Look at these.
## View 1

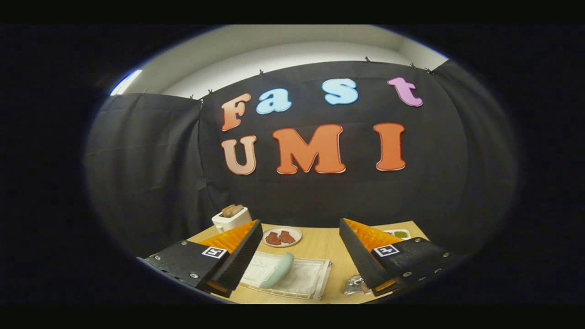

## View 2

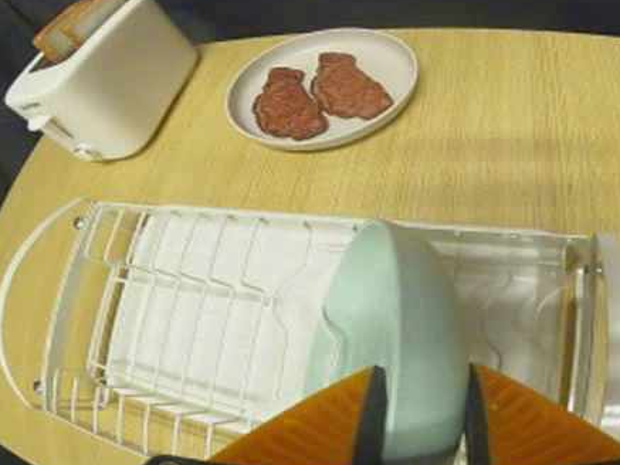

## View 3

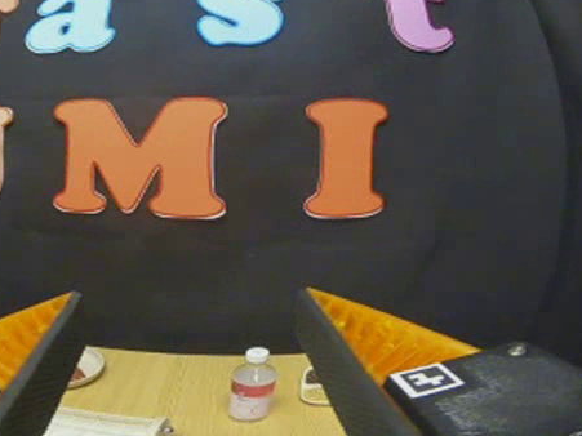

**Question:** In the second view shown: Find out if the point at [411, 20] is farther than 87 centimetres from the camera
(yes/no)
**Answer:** no

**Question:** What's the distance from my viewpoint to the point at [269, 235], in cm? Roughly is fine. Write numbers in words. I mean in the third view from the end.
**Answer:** sixty-eight centimetres

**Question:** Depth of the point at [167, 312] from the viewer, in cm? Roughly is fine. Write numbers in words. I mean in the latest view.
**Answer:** seventy-five centimetres

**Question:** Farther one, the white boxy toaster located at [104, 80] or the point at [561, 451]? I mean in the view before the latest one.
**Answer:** the white boxy toaster located at [104, 80]

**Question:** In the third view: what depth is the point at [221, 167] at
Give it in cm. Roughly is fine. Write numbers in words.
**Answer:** seventy-four centimetres

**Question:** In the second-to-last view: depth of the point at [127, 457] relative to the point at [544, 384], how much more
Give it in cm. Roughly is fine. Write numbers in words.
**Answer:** nine centimetres

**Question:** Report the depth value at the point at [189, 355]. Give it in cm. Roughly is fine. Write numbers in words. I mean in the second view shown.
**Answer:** thirty-seven centimetres

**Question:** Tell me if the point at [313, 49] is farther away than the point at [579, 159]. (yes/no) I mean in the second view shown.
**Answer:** yes

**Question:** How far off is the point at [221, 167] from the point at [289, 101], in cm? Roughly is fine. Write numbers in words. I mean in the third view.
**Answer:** nineteen centimetres

